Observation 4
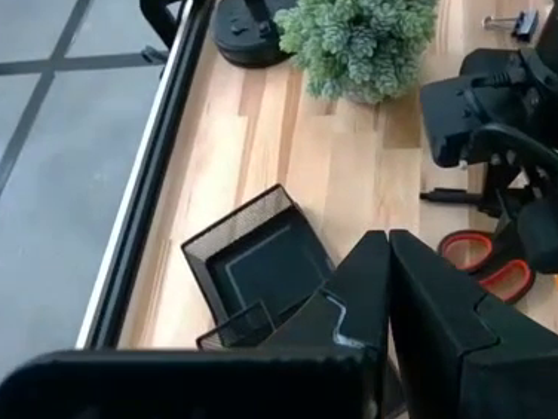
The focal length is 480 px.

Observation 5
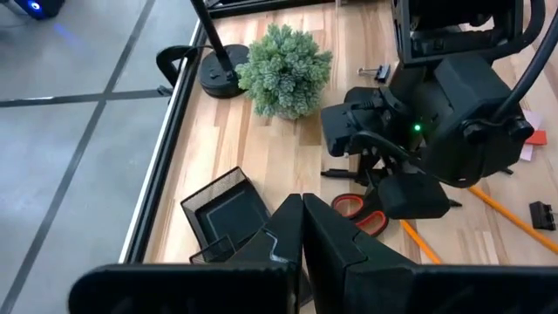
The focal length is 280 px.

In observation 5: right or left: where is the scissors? right
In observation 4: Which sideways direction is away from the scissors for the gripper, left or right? left
